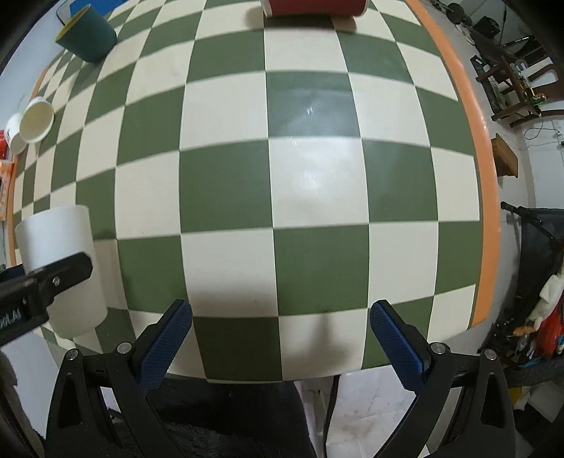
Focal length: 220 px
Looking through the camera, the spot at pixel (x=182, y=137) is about 17.4 centimeters away.
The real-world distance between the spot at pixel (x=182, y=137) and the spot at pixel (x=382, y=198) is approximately 19.3 centimeters.
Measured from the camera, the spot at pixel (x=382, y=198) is 17.6 centimeters away.
